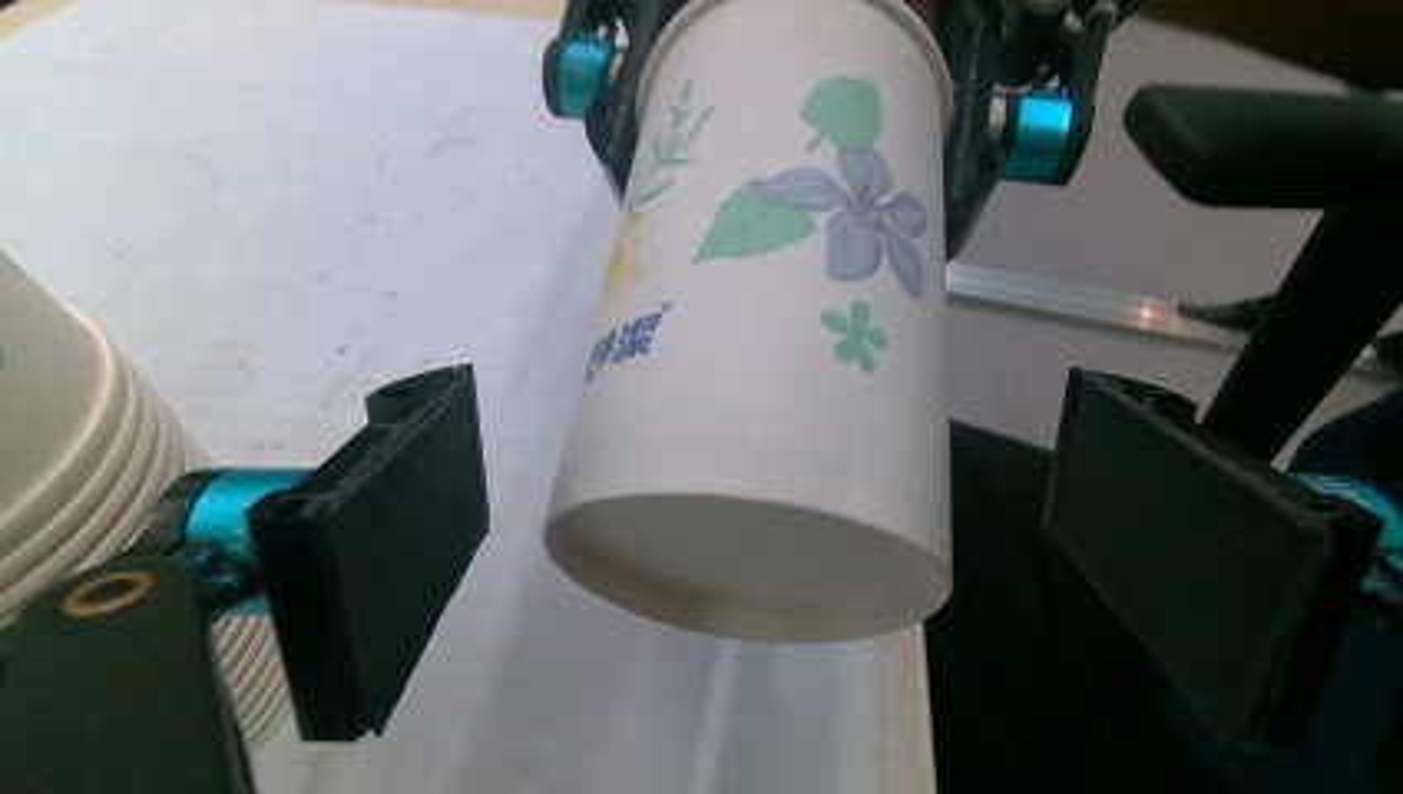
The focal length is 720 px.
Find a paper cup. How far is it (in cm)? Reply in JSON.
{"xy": [746, 521], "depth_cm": 7.8}
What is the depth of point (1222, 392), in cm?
46.8
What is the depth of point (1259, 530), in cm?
6.0
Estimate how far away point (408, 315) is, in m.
0.284
